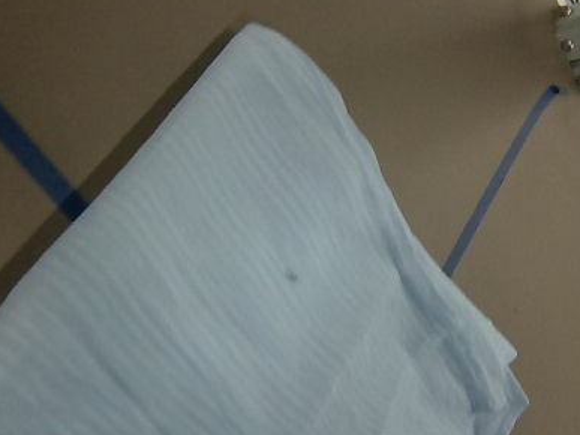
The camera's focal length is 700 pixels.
Query: depth of the surface at (263,26)
Report lengths in cm.
Result: 34.3 cm
Query: how far the surface at (543,278) from the surface at (107,23)
Report lengths in cm.
Result: 35.6 cm
Query: the depth at the surface at (153,143)? Report lengths in cm.
Result: 29.0 cm
Query: Quick one: how much further out is the surface at (543,278) than the surface at (421,105)? Report lengths in cm.
Result: 7.2 cm
Query: Is the surface at (107,23) nearer the camera than the surface at (487,222) is?
Result: yes
